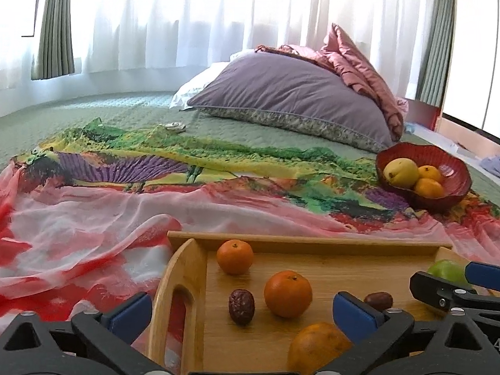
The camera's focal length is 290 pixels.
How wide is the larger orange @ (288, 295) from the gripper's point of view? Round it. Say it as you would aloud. four centimetres
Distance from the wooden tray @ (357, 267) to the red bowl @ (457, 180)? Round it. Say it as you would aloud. thirty-nine centimetres
